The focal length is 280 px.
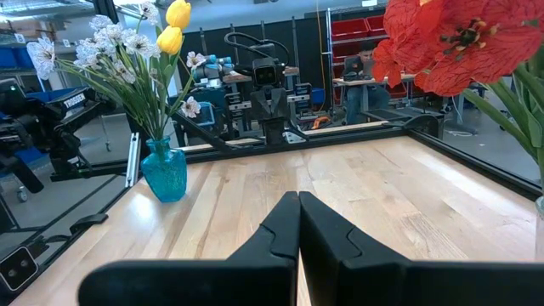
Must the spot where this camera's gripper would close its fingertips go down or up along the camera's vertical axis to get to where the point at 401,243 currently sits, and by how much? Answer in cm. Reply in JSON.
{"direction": "down", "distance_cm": 9.6}

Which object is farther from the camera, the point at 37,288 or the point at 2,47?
the point at 2,47

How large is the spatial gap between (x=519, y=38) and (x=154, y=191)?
0.56 metres

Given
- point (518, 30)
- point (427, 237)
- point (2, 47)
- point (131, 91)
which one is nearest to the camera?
point (518, 30)

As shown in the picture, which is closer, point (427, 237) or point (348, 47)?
point (427, 237)

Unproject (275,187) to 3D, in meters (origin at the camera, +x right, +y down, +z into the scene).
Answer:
(0.006, 0.065, 0.555)

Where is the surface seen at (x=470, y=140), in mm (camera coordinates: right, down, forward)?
(2081, -152, 2863)

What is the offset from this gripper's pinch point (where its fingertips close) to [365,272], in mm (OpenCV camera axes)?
(6, 3, -60)

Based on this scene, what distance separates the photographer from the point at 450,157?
582 millimetres

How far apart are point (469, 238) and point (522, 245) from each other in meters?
0.05

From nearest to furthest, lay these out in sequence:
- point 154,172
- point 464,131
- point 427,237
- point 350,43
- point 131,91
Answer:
1. point 427,237
2. point 131,91
3. point 154,172
4. point 464,131
5. point 350,43

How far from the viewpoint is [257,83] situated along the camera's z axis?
0.59 m

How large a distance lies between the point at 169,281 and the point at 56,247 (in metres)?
0.53

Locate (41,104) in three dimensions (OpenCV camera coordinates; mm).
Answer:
(-597, -131, 700)

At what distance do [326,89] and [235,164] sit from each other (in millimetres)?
3593

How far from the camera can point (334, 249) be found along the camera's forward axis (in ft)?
0.21

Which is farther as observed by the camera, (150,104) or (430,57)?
(150,104)

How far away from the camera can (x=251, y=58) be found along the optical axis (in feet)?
2.01

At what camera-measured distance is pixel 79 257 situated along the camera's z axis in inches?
16.25

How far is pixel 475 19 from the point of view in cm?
8.1

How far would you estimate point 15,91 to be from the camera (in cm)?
66.3

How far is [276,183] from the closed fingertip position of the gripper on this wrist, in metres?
0.47

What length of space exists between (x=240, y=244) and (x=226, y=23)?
4314 millimetres

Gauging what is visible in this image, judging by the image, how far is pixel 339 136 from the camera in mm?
776

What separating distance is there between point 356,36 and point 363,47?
18.4cm

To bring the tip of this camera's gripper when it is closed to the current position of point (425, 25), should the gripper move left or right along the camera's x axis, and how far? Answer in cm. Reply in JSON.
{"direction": "right", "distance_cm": 3.6}

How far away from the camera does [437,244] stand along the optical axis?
1.121 feet
